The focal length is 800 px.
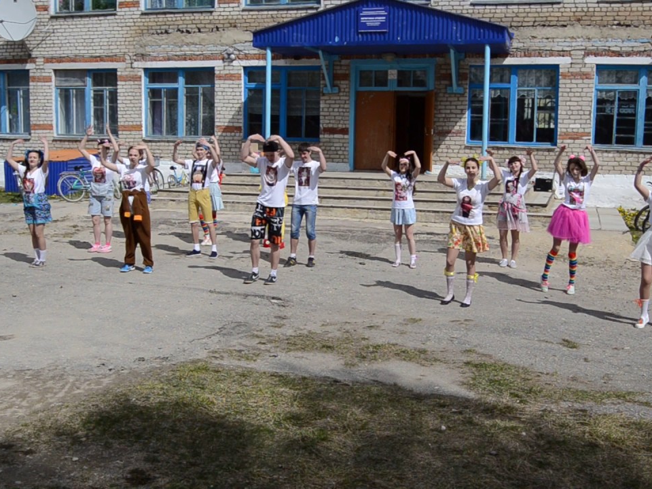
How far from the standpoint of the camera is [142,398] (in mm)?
6054

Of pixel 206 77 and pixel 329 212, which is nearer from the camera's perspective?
pixel 329 212

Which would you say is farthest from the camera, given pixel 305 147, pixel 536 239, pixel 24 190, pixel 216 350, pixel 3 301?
pixel 305 147

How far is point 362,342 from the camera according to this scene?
7.87 m

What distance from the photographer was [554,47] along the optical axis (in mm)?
18596

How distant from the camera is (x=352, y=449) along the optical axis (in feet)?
17.1

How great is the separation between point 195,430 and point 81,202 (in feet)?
49.8

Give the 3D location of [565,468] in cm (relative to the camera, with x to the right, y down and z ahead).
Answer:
(149, 140, 497)

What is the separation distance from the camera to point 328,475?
4863 mm

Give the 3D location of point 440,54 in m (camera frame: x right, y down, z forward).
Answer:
(2.77, -4.59, 19.23)

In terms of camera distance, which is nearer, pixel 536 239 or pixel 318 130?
pixel 536 239

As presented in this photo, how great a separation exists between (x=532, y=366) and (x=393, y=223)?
200 inches

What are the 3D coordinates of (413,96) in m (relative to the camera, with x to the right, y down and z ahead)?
(2.23, -3.76, 20.15)

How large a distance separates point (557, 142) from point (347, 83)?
5.38 m

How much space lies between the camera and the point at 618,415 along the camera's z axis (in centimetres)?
588

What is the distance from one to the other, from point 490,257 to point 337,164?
813 cm

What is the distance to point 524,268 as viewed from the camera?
1212cm

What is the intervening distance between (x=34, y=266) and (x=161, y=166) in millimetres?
10436

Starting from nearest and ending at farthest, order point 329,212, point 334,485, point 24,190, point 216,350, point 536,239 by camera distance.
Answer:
point 334,485
point 216,350
point 24,190
point 536,239
point 329,212

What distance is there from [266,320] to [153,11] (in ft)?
50.2

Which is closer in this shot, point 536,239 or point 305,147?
point 536,239

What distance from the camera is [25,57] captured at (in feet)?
75.4

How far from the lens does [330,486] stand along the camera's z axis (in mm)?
4723
